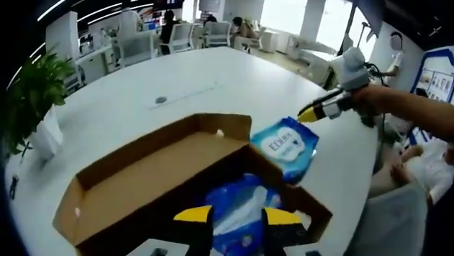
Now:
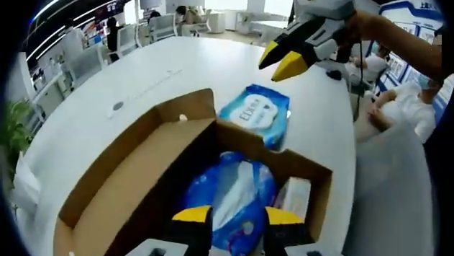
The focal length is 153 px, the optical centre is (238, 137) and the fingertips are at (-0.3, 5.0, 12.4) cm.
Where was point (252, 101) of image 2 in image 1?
[284, 133]
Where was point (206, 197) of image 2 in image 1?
[220, 206]
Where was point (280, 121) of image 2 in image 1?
[304, 158]
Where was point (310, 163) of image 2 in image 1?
[316, 203]
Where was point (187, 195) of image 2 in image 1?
[205, 199]
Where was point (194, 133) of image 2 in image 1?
[226, 151]
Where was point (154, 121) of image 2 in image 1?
[192, 127]
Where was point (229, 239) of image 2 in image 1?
[227, 245]
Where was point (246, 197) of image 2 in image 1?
[254, 215]
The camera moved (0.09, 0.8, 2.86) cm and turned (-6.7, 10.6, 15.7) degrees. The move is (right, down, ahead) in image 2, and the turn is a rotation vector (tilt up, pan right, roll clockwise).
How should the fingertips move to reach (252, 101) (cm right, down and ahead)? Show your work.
In image 1: (284, 133)
Lens distortion: small
With the camera's turn undone = (284, 133) rotated by (6.7, -10.6, -15.7) degrees = (250, 107)
Parallax in y = 107 − 101 = 6 px, too small to triangulate
Depth by eye ≈ 30.5 cm
Right of the camera ≈ 2.8 cm
Down from the camera ≈ -7.4 cm
Offset = (right, down, depth) − fingertips = (2.8, -7.4, 30.5) − (-0.3, 5.0, 12.4) = (3.1, -12.4, 18.1) cm
Is that point where the fingertips would close? no
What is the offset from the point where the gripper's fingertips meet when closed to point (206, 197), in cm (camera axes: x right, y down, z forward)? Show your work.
In image 1: (220, 206)
Lens distortion: small
With the camera's turn undone = (220, 206) rotated by (6.7, -10.6, -15.7) degrees = (209, 193)
Parallax in y = 193 − 197 = -4 px, too small to triangulate
Depth by eye ≈ 15.7 cm
Right of the camera ≈ -3.6 cm
Down from the camera ≈ 6.7 cm
Offset = (right, down, depth) − fingertips = (-3.6, 6.7, 15.7) − (-0.3, 5.0, 12.4) = (-3.3, 1.7, 3.3) cm
Is that point where the fingertips would close? no
